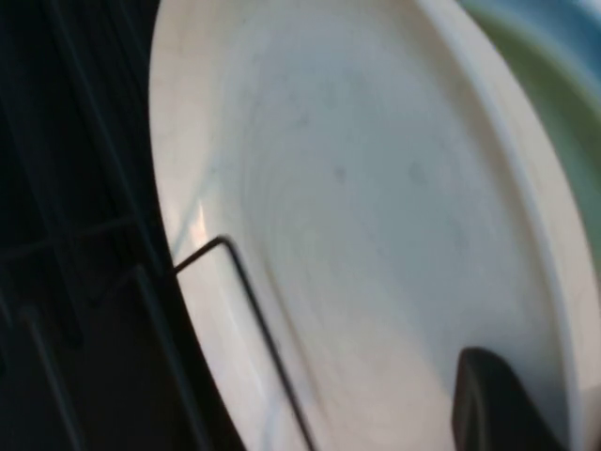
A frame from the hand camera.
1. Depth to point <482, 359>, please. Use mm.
Point <482, 359> is at a depth of 106 millimeters.
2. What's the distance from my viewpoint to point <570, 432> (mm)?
The z-distance from the camera to point <570, 432> is 103 millimeters.
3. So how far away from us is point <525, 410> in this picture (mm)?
Point <525, 410> sits 88 millimeters from the camera.
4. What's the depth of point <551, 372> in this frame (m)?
From the viewpoint of this photo, point <551, 372> is 0.112 meters away.
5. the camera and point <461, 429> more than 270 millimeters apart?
No
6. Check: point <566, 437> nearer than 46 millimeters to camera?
No
